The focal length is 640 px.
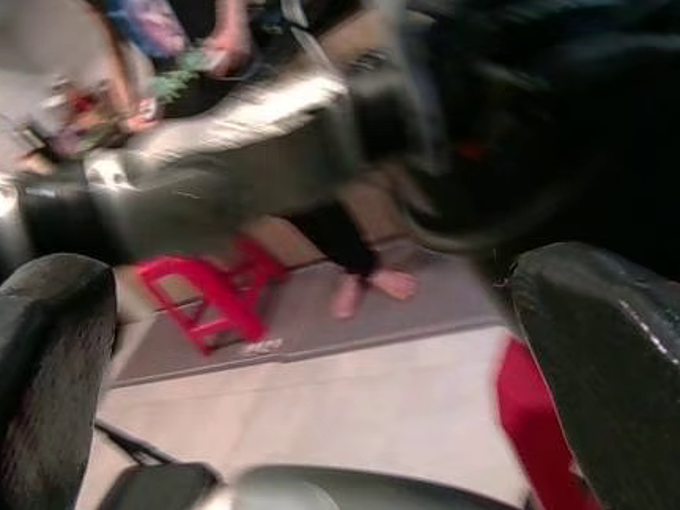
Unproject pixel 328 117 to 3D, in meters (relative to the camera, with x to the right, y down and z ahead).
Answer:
(-0.006, -0.062, 0.291)

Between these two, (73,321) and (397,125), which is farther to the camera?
(397,125)

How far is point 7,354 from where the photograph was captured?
0.212 feet

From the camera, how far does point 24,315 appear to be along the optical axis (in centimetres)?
7.0

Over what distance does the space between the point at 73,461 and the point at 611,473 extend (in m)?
0.07

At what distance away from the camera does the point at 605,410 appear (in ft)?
0.26

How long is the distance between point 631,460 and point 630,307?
1.8 centimetres

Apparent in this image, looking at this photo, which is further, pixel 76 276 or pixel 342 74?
pixel 342 74

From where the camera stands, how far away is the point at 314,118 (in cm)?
29.0

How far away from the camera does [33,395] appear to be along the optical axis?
0.215 feet

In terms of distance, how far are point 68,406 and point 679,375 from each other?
6.9cm

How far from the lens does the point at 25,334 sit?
0.223 ft

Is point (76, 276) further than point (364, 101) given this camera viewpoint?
No

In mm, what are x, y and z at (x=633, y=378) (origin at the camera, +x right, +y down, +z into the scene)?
(33, 14, 74)

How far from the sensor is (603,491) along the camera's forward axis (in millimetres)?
84

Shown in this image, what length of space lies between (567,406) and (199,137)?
0.774ft

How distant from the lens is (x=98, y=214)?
28.8 centimetres

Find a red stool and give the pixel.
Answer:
[219, 290]
